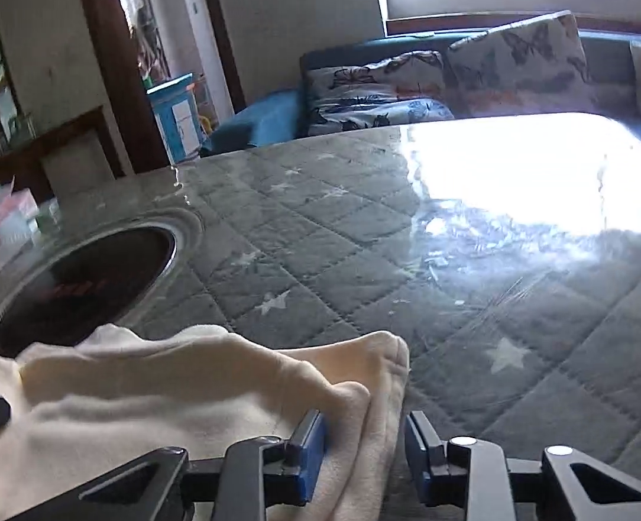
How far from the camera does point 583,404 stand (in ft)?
0.477

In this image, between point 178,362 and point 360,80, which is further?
point 360,80

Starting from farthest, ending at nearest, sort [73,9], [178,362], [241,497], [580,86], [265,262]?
[73,9] > [580,86] > [265,262] > [178,362] > [241,497]

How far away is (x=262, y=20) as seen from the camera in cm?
198.2

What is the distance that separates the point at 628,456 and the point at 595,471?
0.273 ft

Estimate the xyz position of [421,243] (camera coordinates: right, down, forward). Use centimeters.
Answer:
(6.4, -1.2, 27.8)

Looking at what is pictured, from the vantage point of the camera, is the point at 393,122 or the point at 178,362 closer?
the point at 178,362

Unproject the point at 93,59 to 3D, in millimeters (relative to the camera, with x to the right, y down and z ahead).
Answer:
(-1388, -1250, 2214)

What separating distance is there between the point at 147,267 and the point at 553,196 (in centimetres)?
33.1

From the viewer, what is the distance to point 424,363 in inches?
7.42

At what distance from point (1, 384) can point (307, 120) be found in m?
1.802

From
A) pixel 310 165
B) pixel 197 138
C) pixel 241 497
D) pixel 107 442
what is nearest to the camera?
pixel 241 497

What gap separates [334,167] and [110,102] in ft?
8.197

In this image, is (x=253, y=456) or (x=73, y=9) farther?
(x=73, y=9)

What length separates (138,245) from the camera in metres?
0.402

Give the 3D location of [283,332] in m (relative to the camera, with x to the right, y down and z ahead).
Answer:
(-0.020, 0.038, 0.231)

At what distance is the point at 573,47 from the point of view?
1504 millimetres

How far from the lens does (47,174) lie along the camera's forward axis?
231.8cm

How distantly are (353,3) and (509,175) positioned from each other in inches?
75.68

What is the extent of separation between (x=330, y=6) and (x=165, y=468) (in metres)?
2.223

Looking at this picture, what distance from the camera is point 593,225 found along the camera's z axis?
0.832 feet

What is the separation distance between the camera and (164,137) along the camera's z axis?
3102mm

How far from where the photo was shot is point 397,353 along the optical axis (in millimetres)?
181
